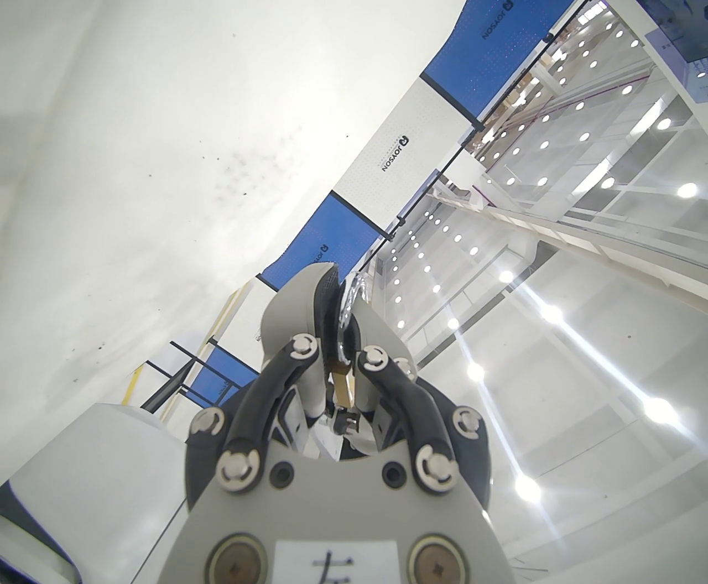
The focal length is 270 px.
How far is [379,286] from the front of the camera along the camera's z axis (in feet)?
40.145

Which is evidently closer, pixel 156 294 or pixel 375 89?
pixel 156 294

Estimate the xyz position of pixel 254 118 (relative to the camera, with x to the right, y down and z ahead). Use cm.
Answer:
(-5.0, -9.6, 14.1)

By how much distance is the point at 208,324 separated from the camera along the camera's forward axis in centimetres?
414.0

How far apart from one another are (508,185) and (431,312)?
5.678 metres

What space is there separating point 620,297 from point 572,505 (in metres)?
4.980

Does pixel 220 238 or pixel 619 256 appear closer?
pixel 220 238

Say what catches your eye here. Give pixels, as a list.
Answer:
- white label (334, 560)

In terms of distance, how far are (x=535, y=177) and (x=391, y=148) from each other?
9164 mm

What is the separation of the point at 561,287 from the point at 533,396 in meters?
3.295

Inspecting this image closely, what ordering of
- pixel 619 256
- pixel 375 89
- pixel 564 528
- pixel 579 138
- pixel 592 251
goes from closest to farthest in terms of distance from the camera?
pixel 375 89 → pixel 564 528 → pixel 619 256 → pixel 592 251 → pixel 579 138

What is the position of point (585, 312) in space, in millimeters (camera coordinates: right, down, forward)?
(6441, 492, 6767)

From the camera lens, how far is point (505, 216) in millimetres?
9253

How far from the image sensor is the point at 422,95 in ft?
8.495

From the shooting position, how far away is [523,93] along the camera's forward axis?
32.596 feet

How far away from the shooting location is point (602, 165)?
7.332 metres

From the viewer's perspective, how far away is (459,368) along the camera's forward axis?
351.61 inches

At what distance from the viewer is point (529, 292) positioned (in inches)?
326.27
